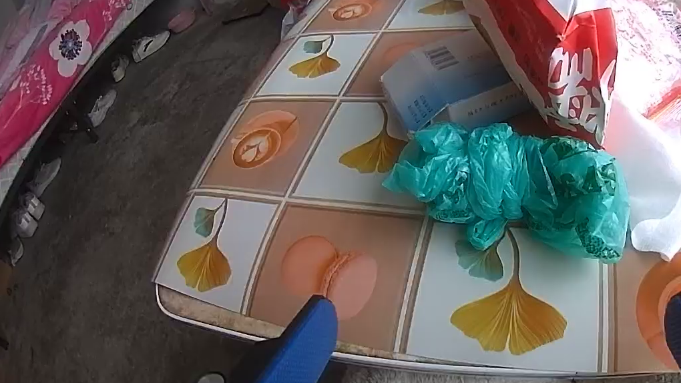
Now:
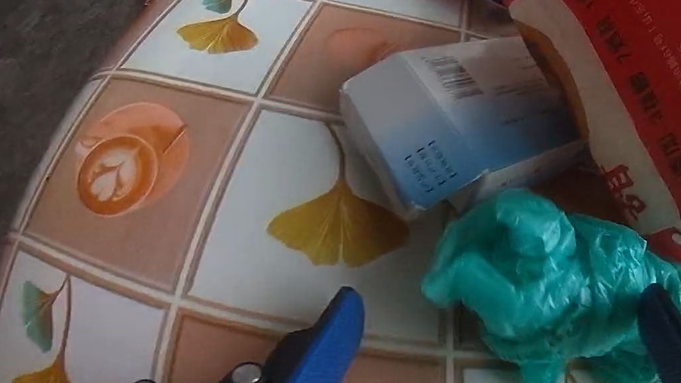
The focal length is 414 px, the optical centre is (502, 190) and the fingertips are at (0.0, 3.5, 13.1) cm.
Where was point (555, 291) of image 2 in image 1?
[443, 167]
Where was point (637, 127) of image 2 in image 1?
[516, 57]
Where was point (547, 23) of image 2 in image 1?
[476, 11]
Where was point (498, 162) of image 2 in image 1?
[457, 99]
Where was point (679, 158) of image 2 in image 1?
[531, 68]
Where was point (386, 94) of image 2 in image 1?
[401, 75]
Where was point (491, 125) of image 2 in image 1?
[458, 79]
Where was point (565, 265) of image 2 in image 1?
[453, 153]
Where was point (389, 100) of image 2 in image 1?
[402, 78]
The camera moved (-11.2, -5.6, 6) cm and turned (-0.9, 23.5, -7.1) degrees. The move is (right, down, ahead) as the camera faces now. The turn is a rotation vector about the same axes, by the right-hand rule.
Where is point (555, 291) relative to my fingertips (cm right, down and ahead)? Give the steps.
Same point in image 1: (443, 167)
Lens distortion: small
With the camera's turn undone = (443, 167) rotated by (0.9, -23.5, 7.1) degrees = (252, 136)
Parallax in x = 252 - 555 = -303 px
Pixels from centre = 252 - 502 = -250 px
Depth = (focal length * move right - pixels from centre * move ahead) / parallax = (414 * (-11.2) - (-250) * 6) / (-303) = (-4636.8 - (-1500)) / (-303) = -3136.8 / (-303) = 10.4 cm
Right of the camera = (x - centre x) * depth / focal length = (555 - 502) * 10.4 / 414 = 1.3 cm
Down from the camera = (y - centre y) * depth / focal length = (291 - 190) * 10.4 / 414 = 2.5 cm
Offset = (right, down, depth) - fingertips = (1.3, 2.5, 10.4) - (0.0, 3.5, 13.1) = (1.3, -1.0, -2.7) cm
Between the fingers? maybe
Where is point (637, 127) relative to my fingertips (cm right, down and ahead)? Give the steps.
Same point in image 1: (516, 57)
Lens distortion: small
With the camera's turn undone = (516, 57) rotated by (0.9, -23.5, 7.1) degrees = (357, 33)
Parallax in x = 357 - 637 = -280 px
Pixels from centre = 357 - 502 = -145 px
Depth = (focal length * move right - pixels from centre * move ahead) / parallax = (414 * (-11.2) - (-145) * 6) / (-280) = (-4636.8 - (-870)) / (-280) = -3766.8 / (-280) = 13.5 cm
Right of the camera ≈ 4.6 cm
Down from the camera ≈ -2.2 cm
Offset = (right, down, depth) - fingertips = (4.6, -2.2, 13.5) - (0.0, 3.5, 13.1) = (4.6, -5.7, 0.4) cm
Between the fingers? no
